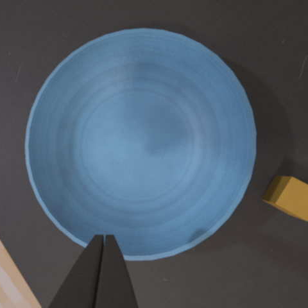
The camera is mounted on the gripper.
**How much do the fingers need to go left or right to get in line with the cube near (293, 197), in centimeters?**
11.9 cm to the right

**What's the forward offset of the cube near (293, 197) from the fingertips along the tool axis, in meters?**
roughly 0.037 m

